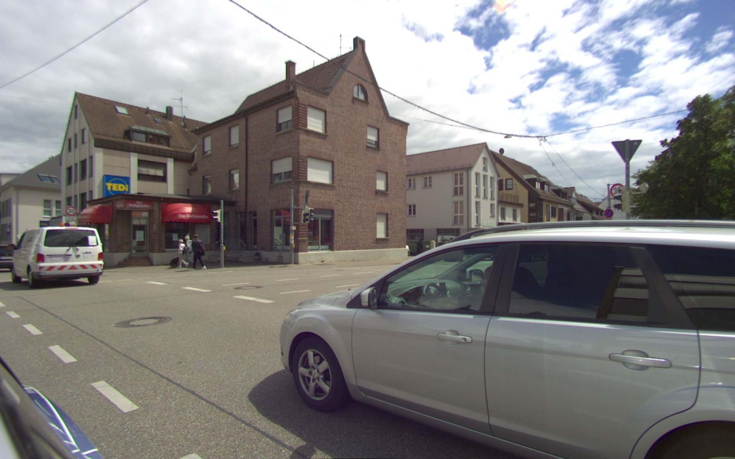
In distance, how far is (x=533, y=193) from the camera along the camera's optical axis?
46.7 meters

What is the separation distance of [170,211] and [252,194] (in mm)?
4841

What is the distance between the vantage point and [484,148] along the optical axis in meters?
37.2

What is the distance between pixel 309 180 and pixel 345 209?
322 centimetres

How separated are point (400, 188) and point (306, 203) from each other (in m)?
10.4

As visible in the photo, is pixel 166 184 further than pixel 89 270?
Yes

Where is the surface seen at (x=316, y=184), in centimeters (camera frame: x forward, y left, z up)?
(2241, 265, 252)

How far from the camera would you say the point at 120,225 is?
22.2 meters

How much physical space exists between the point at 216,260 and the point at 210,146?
31.1 feet

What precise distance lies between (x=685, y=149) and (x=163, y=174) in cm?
4828

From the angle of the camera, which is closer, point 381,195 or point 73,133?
point 381,195

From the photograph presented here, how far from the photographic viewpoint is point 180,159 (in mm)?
38714

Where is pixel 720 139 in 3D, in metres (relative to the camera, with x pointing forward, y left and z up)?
(34.76, -32.64, 7.84)

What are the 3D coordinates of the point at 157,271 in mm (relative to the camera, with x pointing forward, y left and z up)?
(19525, 10456, -2139)

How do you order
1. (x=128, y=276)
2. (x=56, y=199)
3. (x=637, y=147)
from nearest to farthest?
(x=637, y=147) → (x=128, y=276) → (x=56, y=199)

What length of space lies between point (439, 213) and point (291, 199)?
18.8 meters

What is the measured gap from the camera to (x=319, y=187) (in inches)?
889

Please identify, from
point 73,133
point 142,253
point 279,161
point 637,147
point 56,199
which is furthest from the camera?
point 56,199

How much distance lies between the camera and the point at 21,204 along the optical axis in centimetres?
4529

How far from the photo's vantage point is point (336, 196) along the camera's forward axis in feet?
77.6

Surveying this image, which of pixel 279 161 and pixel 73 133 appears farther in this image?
pixel 73 133

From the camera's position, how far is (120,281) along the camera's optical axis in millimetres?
14431

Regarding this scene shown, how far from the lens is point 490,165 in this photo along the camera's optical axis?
38.1m
